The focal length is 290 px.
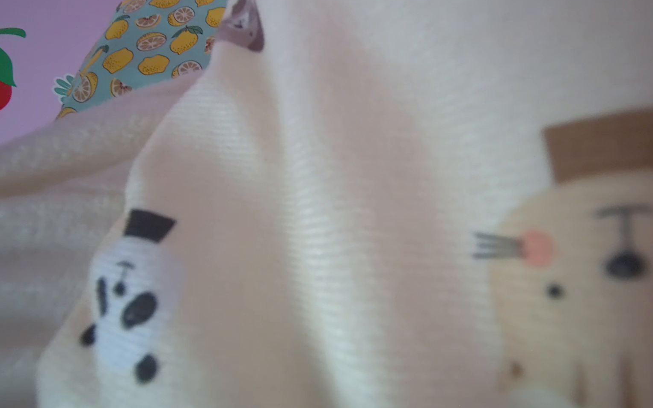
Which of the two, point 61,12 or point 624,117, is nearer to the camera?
point 624,117

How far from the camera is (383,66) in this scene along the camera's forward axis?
0.061 metres

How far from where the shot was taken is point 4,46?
514 mm

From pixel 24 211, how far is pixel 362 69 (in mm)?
106

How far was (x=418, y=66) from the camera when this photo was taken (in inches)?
2.23

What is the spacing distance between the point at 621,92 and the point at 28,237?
0.146m

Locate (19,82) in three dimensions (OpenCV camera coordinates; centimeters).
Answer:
(-50.8, -18.7, 52.3)

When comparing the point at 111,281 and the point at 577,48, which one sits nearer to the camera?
the point at 577,48

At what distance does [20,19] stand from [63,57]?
0.066m

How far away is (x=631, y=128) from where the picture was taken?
1.68 inches

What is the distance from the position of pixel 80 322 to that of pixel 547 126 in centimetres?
10.9

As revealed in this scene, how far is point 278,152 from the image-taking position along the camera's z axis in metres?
0.072

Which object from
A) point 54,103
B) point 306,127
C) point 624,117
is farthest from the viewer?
point 54,103

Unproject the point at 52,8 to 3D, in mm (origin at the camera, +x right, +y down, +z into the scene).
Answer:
(-470, -313, 546)

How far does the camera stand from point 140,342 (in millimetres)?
65

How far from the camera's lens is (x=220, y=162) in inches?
3.07

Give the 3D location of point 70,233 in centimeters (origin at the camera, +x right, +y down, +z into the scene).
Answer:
(-7.8, 0.9, 9.3)

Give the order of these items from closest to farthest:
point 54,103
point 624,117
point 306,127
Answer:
point 624,117 < point 306,127 < point 54,103

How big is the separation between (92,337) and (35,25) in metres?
0.703

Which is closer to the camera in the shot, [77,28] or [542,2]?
[542,2]

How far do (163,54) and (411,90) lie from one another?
243mm

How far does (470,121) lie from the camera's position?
0.051 meters

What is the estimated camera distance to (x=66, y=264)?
3.63 inches
